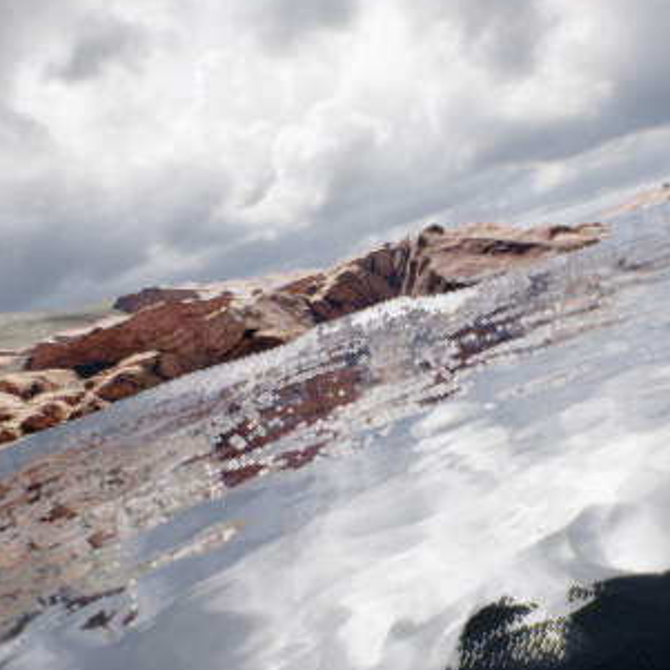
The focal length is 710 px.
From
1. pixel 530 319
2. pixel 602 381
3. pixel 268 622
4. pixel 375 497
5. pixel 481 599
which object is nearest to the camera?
pixel 481 599

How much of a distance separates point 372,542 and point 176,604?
6.57m

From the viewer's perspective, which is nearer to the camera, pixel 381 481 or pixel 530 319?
pixel 381 481

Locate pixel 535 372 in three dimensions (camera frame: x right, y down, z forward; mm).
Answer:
(10982, 2198, 38284)

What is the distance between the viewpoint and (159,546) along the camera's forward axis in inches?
1144

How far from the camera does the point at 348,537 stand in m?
23.2

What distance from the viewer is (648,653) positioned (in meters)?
12.3

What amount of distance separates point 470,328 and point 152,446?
28.8m

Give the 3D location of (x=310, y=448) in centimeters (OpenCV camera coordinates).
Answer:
(-126, 621, 3773)

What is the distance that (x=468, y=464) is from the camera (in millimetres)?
26647

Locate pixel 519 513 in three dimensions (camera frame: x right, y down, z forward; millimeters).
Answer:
(5573, 5401, 20559)

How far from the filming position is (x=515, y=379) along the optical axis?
38189 mm

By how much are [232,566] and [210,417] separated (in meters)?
37.0

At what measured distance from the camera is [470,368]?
45.1 metres

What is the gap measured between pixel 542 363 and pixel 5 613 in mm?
28982

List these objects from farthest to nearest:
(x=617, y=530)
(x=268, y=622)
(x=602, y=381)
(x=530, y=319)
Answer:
1. (x=530, y=319)
2. (x=602, y=381)
3. (x=268, y=622)
4. (x=617, y=530)

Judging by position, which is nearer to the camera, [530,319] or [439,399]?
[439,399]

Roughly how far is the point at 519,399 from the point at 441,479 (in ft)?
30.8

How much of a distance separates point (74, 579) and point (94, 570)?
0.80 m

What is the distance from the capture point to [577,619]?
1413 centimetres

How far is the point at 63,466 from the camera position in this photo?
5971cm

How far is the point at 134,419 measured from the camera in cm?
7616
